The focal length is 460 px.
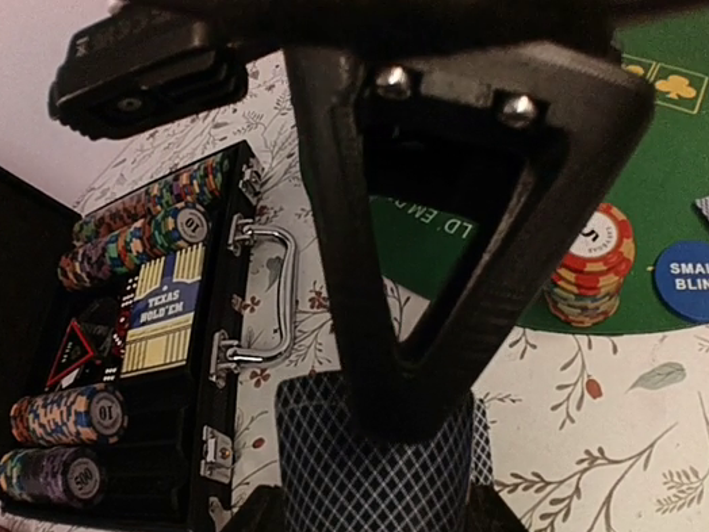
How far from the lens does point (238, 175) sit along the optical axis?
1.114 ft

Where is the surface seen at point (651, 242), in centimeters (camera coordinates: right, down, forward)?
(16.0, -1.3, 21.4)

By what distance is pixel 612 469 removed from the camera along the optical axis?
0.165 meters

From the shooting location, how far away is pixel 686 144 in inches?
9.34

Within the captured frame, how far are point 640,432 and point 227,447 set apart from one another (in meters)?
0.206

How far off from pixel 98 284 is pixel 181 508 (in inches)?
9.20

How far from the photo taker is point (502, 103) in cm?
6.9

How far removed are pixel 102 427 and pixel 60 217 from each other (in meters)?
0.248

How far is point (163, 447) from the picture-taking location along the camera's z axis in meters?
0.239

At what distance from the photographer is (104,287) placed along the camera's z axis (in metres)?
0.358

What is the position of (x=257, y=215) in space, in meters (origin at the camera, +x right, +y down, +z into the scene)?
(-0.076, -0.039, 0.354)

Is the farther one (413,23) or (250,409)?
(250,409)

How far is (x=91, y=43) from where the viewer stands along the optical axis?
0.313 ft

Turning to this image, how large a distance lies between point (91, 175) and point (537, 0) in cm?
61.4

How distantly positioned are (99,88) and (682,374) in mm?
249

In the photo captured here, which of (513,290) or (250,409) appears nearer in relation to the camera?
(513,290)

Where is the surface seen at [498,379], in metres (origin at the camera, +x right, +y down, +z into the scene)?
(0.069, 0.055, 0.211)

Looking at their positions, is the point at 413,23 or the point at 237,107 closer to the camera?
the point at 413,23

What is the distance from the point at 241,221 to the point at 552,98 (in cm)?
27.1

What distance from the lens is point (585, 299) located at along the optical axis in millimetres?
183

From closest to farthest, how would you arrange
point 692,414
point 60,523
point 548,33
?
point 548,33 → point 692,414 → point 60,523

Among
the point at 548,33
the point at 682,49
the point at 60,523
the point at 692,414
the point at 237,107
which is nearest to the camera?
the point at 548,33

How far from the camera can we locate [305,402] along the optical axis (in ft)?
0.299
